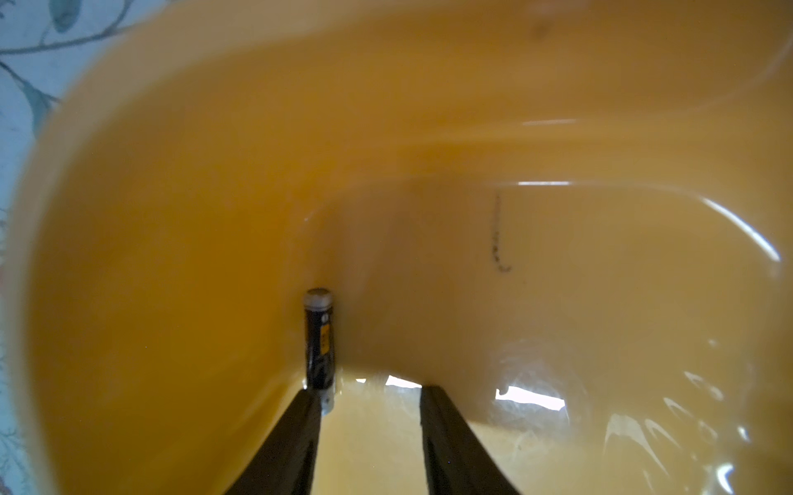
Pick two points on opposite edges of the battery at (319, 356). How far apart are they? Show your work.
Real span ≈ 3.8 cm
Edges: (317, 287), (321, 402)
Span in the image = √((321 − 317)² + (402 − 287)²) = 115 px
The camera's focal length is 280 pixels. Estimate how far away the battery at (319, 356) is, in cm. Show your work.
Depth = focal length × real span / span in the image = 280 × 3.8 / 115 = 9.3 cm
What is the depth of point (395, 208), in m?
0.087
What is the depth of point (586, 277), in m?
0.075
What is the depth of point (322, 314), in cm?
9.5
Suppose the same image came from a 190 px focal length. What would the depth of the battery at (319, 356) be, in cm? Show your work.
Depth = focal length × real span / span in the image = 190 × 3.8 / 115 = 6.3 cm
